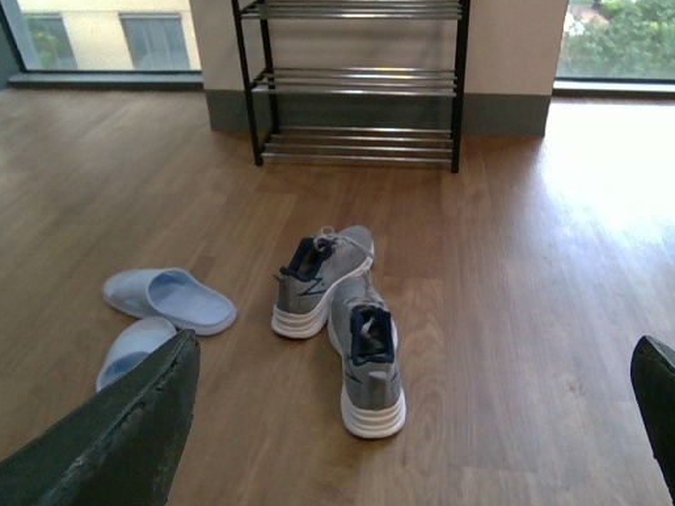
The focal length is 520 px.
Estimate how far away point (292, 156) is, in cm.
139.0
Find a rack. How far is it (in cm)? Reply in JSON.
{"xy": [287, 143], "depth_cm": 147.4}
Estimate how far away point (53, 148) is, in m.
1.480
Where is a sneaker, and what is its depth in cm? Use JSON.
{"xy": [330, 257], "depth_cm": 82.7}
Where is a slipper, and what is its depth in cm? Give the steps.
Position in the image: (168, 294)
Edges: (110, 279), (237, 315)
Span in pixels = √((237 - 110)² + (315 - 279)²) = 132 px
Real span ≈ 23.1 cm
Depth = focal length · real span / span in pixels = 520 · 23.1 / 132 = 91.0 cm
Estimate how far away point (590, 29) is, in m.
1.817
